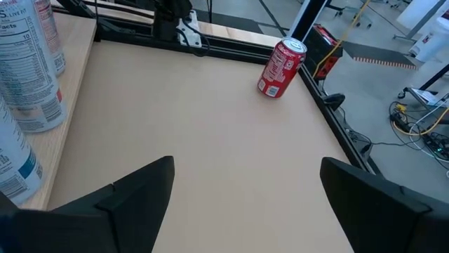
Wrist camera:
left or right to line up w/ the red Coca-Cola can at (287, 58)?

right

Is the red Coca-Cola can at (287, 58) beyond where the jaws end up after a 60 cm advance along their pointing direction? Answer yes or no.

no

